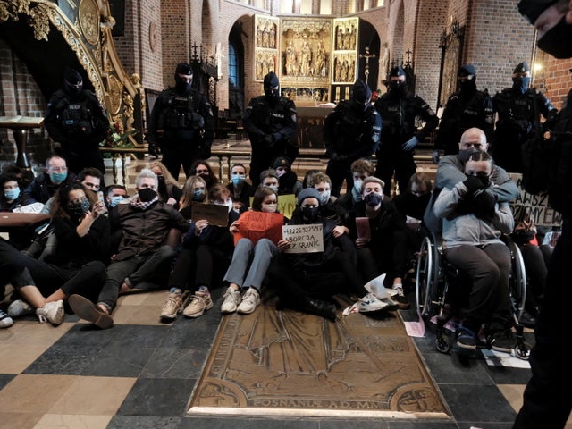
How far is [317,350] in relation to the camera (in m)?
3.17

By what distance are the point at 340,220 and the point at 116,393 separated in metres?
2.55

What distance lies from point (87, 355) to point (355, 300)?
7.35 feet

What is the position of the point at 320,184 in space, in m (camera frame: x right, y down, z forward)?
(0.35, -0.30, 4.50)

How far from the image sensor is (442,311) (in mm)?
3293

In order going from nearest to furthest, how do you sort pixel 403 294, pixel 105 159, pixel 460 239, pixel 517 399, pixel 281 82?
pixel 517 399, pixel 460 239, pixel 403 294, pixel 105 159, pixel 281 82

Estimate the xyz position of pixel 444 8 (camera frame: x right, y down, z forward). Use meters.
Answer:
(5.64, -7.32, 15.73)

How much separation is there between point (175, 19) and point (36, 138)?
26.6 feet

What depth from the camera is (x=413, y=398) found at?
263 cm

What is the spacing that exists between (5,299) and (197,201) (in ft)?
6.42

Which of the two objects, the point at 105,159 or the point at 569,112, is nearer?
the point at 569,112

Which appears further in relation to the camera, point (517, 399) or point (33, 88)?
point (33, 88)

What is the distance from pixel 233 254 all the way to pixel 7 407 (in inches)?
83.3

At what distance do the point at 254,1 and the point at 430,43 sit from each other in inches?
416

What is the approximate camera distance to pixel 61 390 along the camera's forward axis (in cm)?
270

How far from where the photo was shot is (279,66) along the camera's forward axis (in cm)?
2272

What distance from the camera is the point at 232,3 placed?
2081 cm

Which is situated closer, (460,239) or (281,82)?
(460,239)

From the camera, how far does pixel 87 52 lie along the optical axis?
8318 mm

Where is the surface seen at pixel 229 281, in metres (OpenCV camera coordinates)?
(-0.51, 0.60, 4.06)

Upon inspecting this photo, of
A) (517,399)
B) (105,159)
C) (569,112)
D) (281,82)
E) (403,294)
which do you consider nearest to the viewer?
(569,112)

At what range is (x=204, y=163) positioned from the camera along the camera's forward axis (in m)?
5.19

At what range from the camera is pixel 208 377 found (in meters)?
2.83
